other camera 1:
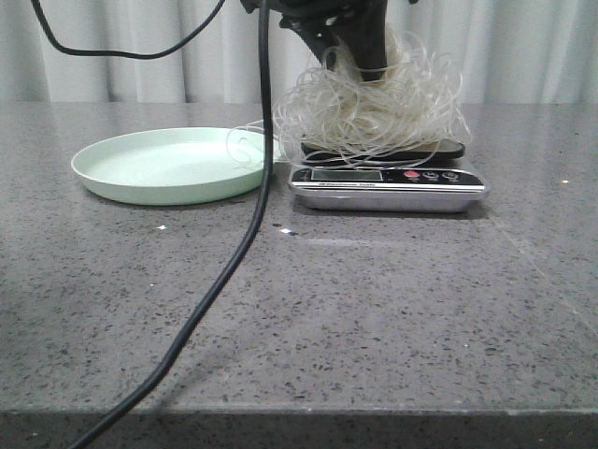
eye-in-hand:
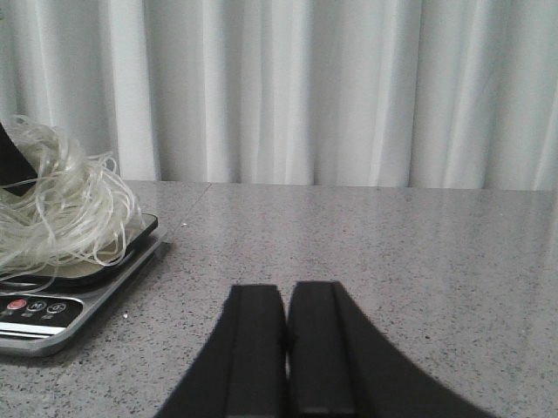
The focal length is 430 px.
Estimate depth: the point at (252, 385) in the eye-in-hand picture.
7.2 centimetres

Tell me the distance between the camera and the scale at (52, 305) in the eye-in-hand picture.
31.2 centimetres

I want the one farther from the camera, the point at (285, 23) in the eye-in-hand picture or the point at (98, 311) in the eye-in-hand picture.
the point at (285, 23) in the eye-in-hand picture

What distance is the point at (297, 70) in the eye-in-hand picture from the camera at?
68.7 centimetres

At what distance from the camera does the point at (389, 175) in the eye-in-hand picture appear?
72.1 centimetres

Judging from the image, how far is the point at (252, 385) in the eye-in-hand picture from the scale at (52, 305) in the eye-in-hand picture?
29.1 centimetres

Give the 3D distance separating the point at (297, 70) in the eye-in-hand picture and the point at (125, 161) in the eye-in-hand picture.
33.5 centimetres

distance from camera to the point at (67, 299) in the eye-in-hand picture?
31.9 centimetres

